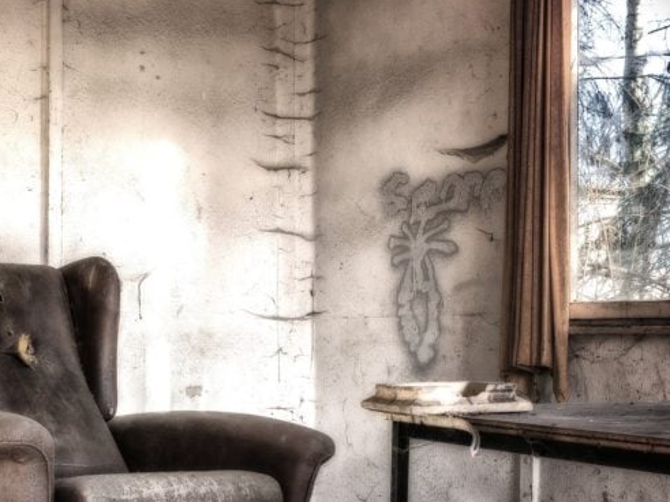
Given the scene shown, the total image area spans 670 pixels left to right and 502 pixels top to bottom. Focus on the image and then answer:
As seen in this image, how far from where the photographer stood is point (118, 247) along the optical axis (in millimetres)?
4046

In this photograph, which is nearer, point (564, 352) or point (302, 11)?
point (564, 352)

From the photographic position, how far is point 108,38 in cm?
408

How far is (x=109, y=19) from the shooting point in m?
4.09

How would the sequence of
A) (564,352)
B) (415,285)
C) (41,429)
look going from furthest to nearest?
(415,285) → (564,352) → (41,429)

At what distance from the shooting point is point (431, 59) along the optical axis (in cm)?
414

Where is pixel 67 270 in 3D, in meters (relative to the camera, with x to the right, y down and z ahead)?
(-0.85, 0.06, 3.64)

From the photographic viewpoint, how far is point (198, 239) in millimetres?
4256

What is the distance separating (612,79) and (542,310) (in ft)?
2.46

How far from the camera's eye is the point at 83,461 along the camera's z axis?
10.6 ft

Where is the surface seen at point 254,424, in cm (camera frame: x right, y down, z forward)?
(-22, 48, 316)

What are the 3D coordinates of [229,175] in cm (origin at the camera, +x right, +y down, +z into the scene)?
(-40, -28, 435)

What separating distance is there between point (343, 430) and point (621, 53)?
1.71 m

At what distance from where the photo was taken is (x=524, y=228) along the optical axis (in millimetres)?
3579

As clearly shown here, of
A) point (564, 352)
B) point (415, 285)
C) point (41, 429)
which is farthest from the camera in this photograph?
point (415, 285)

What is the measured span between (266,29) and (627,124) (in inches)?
61.8

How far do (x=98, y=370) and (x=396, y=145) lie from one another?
4.62ft

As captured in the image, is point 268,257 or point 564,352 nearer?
point 564,352

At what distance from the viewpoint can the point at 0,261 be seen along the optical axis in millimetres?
3787

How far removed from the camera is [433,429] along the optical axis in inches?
88.5

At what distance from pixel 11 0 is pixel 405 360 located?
1.84 metres

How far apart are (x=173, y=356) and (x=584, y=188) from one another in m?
1.57
